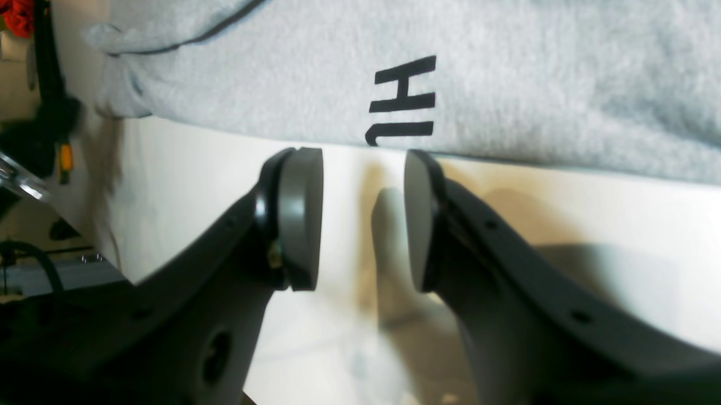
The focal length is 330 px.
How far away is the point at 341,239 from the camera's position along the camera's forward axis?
0.616ft

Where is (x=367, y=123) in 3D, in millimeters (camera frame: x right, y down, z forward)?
(3, -41, 171)

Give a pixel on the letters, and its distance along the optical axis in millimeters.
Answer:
(402, 100), 155 millimeters

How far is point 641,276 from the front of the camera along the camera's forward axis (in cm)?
10.6

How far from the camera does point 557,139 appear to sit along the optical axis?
4.52 inches

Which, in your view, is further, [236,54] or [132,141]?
[132,141]

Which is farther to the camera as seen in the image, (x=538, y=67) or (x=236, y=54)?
(x=236, y=54)

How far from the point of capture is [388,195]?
0.542 ft

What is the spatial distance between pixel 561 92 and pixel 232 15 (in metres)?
0.238

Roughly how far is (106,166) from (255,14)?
0.417m

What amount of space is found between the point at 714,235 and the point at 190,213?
345 mm

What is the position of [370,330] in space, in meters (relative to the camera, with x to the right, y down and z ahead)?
(0.005, 0.068, 0.176)

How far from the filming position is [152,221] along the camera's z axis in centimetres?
38.3

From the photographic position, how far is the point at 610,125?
0.105 m

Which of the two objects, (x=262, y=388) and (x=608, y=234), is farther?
(x=262, y=388)

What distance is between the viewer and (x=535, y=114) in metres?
0.118

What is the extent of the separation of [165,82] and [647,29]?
37.5 centimetres

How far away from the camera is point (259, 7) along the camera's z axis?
0.227 m
